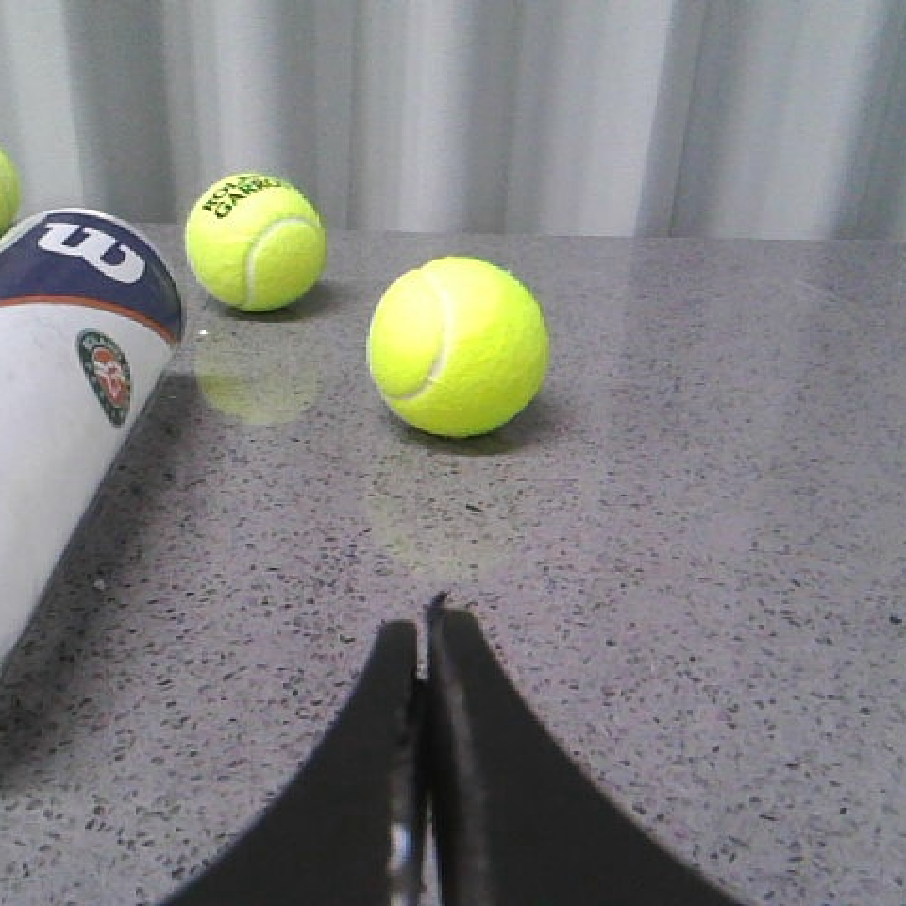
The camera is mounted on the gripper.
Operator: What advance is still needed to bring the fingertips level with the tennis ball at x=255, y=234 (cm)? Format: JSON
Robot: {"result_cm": 34.1}
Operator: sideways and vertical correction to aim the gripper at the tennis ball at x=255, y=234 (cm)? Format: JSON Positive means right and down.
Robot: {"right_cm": -7.8, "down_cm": -0.4}
